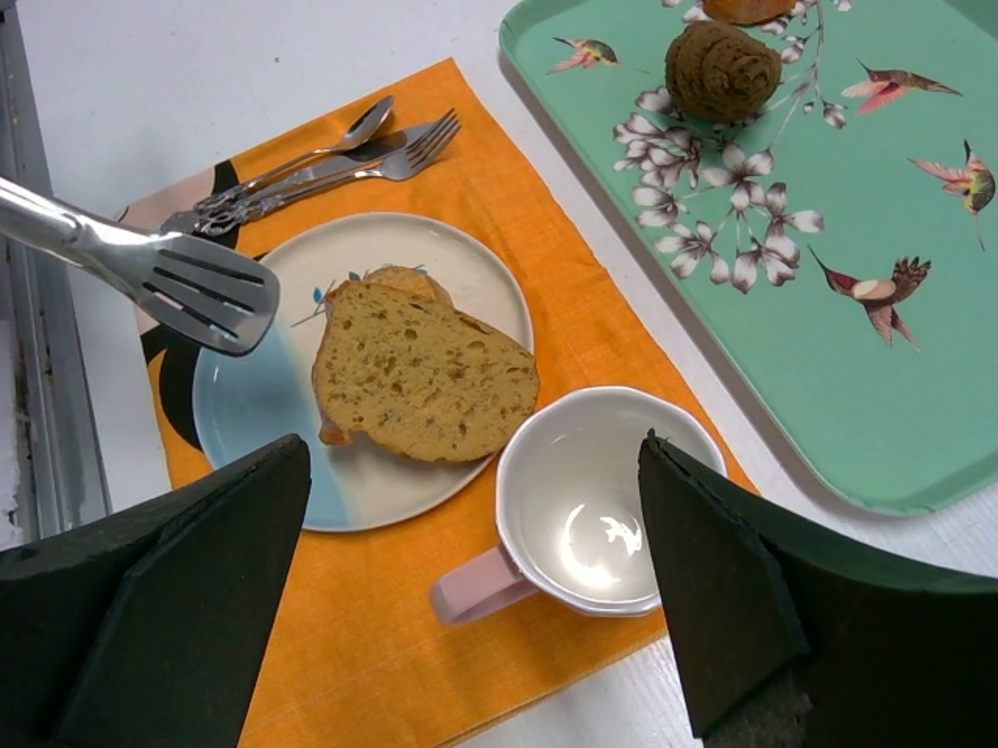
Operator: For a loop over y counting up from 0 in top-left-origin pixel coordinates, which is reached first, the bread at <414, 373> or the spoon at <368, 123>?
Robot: the spoon
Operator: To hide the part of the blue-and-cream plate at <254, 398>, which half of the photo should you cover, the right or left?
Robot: left
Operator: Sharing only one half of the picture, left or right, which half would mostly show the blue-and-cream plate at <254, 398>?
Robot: left
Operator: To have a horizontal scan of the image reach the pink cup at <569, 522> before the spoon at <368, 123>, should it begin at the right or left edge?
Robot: right
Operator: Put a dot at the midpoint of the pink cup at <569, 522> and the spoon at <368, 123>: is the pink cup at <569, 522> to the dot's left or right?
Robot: right
